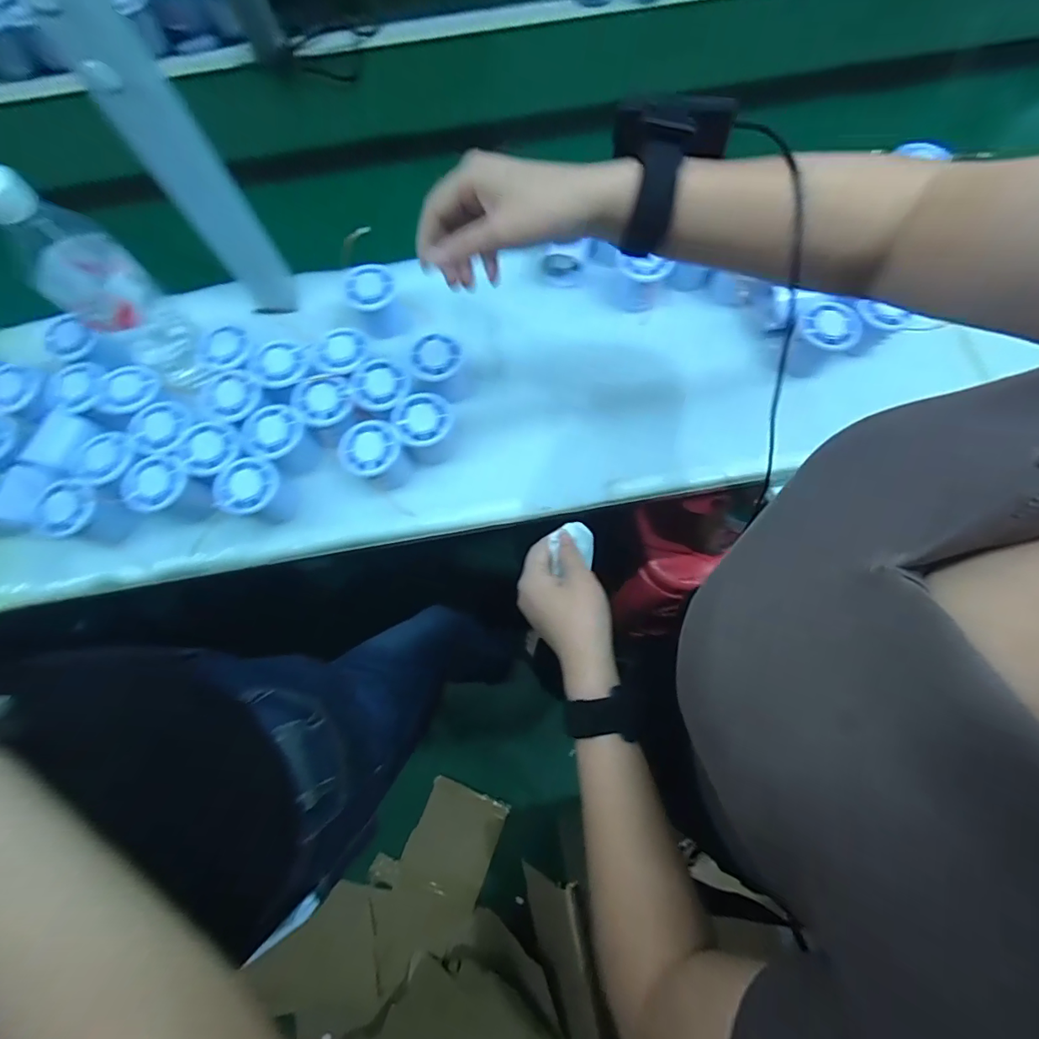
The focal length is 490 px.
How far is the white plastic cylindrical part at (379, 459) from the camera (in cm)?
48.9
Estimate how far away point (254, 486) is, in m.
0.46
